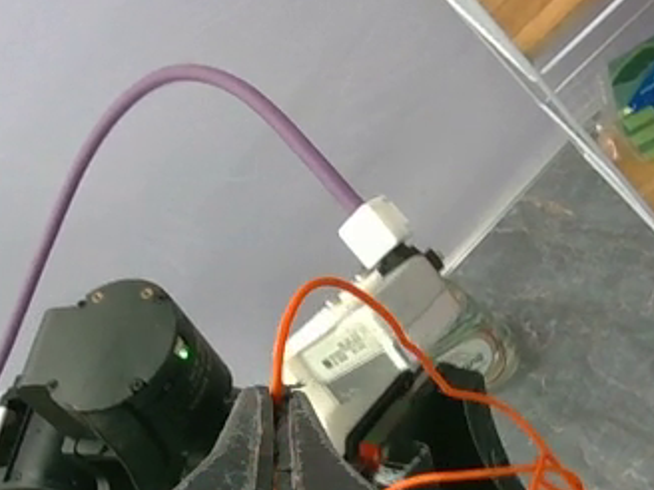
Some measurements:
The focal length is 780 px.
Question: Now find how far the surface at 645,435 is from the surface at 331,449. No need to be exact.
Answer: about 20 in

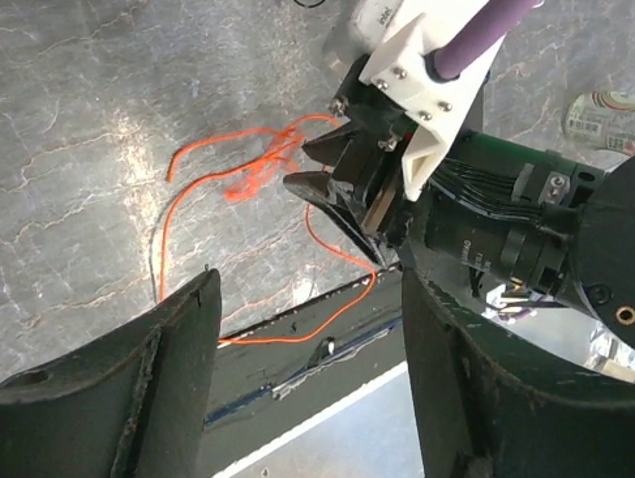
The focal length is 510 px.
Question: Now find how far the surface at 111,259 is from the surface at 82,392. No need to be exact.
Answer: about 10 in

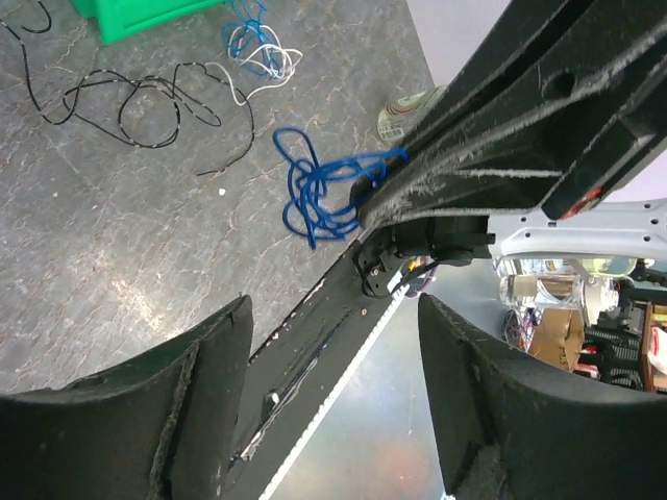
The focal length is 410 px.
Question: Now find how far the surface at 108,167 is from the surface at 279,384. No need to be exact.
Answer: about 10 in

